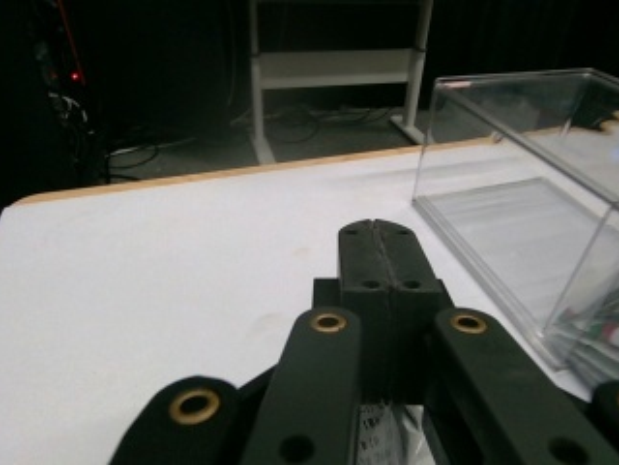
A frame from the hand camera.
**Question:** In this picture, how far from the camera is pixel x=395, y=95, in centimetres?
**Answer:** about 210.6 cm

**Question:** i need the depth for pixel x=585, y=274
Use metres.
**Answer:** about 0.209 m

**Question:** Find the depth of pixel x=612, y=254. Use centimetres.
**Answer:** about 19.1 cm

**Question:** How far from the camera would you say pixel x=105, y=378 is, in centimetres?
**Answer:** about 23.7 cm

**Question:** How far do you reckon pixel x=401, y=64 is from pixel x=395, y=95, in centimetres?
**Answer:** about 28.9 cm

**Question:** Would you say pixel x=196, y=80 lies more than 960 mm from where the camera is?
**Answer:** yes

